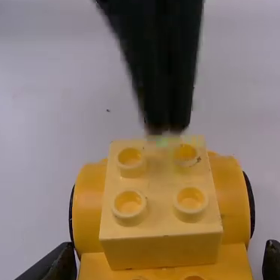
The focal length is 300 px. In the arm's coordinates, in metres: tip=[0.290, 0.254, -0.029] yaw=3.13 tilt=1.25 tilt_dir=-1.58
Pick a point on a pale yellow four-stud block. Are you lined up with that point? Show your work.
Pale yellow four-stud block: pixel (161, 251)
Spot straight below the gripper: (171, 258)
Gap right in the picture ≈ -0.003 m
Gap up in the picture ≈ -0.006 m, after correcting for the viewing angle (in raw pixels, the point is above the landing spot)
Picture right, in the arm's axes = (cos(yaw), sin(yaw)) = (cos(3.13), sin(3.13)) = (-1.000, 0.012)
Picture up, in the arm's axes = (-sin(yaw), cos(yaw)) = (-0.012, -1.000)
Move = gap right · picture right + gap up · picture up = -0.003 · (-1.000, 0.012) + (-0.006) · (-0.012, -1.000) = (0.003, 0.006) m
Target = tip + move = (0.290, 0.254) + (0.003, 0.006) = (0.293, 0.260) m
Distance to move = √(0.003² + 0.006²) = 0.007 m
Lined up (within 0.02 m)? 0.007 < 0.02, so yes
